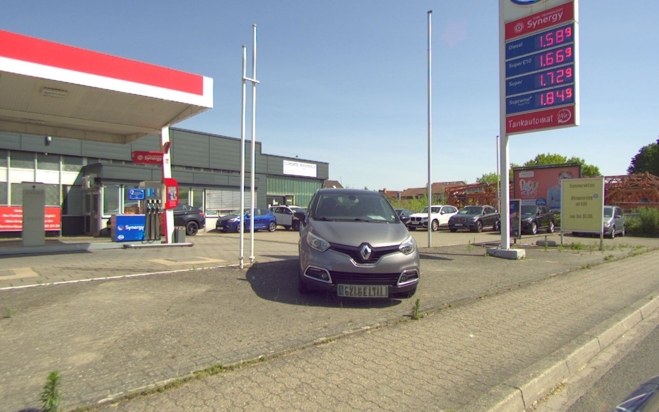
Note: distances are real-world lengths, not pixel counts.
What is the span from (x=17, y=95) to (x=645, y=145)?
95262 mm

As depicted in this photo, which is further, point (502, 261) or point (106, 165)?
point (106, 165)

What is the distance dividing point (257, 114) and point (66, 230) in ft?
54.4

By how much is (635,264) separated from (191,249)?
1211 cm

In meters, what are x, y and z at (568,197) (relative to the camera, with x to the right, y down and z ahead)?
(8.12, -0.30, 14.64)

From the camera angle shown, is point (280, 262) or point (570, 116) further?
point (570, 116)

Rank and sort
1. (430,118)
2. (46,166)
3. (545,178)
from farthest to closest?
(545,178) → (46,166) → (430,118)

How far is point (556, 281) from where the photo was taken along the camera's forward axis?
7.86 meters

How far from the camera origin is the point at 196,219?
68.5 feet

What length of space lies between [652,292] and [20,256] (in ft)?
47.1

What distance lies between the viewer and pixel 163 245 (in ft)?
44.4

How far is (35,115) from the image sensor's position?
1150cm

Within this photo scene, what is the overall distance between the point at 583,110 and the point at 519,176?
1934 centimetres

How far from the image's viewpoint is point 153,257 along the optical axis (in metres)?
10.4

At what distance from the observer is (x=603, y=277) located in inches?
334

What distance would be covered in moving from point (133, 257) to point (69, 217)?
12293mm

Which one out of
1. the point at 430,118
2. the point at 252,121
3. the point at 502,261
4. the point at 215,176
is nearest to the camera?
the point at 252,121

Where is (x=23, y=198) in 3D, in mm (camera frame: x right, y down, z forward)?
(-8950, -215, 11367)

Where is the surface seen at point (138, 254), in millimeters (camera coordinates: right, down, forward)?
(-5278, 1303, 10990)

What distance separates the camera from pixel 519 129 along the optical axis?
1089 cm

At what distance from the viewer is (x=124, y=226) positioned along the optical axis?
42.6 feet

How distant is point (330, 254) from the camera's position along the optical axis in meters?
5.44

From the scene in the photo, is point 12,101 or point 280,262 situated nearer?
point 280,262
